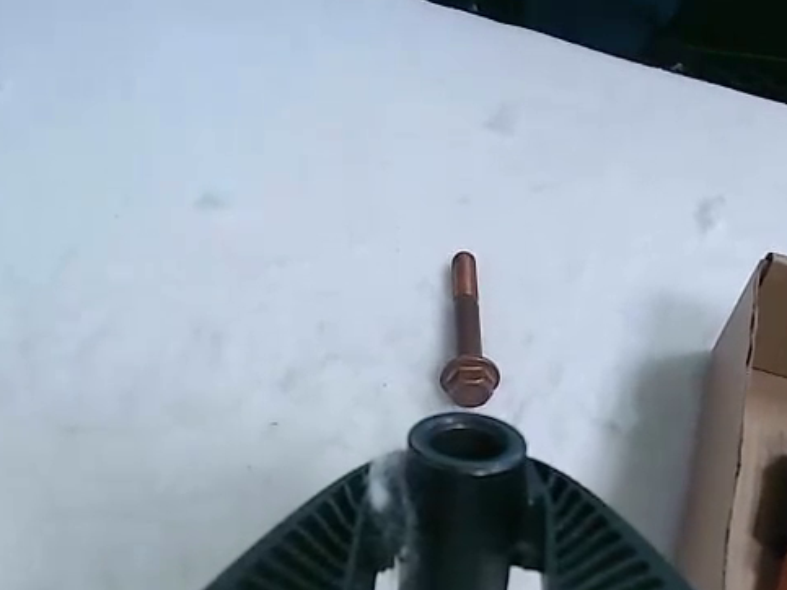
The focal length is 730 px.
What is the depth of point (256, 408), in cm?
25.6
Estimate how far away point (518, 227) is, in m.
0.341
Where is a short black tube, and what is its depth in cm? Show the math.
Pixel: (460, 528)
Edge pixels: (409, 529), (517, 536)
Apparent size = sqrt((517 - 409)^2 + (536 - 529)^2) = 108 px
True size: about 1.8 cm
Depth = focal length * true size / apparent size = 730 * 1.8 / 108 = 12.2 cm
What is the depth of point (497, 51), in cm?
45.3
